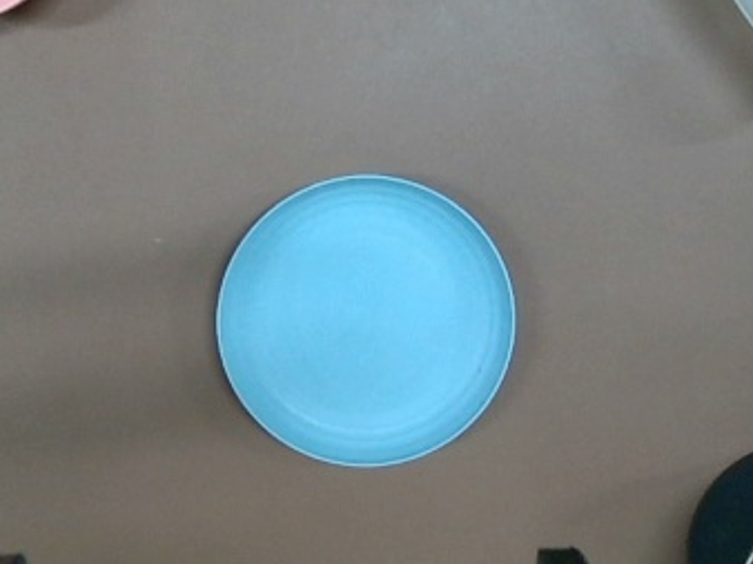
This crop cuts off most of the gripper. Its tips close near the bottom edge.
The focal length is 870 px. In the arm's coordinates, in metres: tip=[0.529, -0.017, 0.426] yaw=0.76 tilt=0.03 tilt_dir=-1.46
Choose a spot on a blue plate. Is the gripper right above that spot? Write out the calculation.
Blue plate: pixel (366, 322)
Going straight down, the gripper lands at: (334, 247)
Offset right in the picture ≈ 0.021 m
Offset up in the picture ≈ -0.052 m
Picture right, in the arm's axes = (cos(yaw), sin(yaw)) = (cos(0.76), sin(0.76)) = (0.725, 0.689)
Picture up, in the arm's axes = (-sin(yaw), cos(yaw)) = (-0.689, 0.725)
Move = offset right × picture right + offset up × picture up = 0.021 × (0.725, 0.689) + (-0.052) × (-0.689, 0.725) = (0.051, -0.023) m
Target = tip + move = (0.529, -0.017) + (0.051, -0.023) = (0.580, -0.040) m
Distance to move = √(0.051² + (-0.023)²) = 0.056 m
Lined up (within 0.02 m)? 0.056 ≥ 0.02, so no
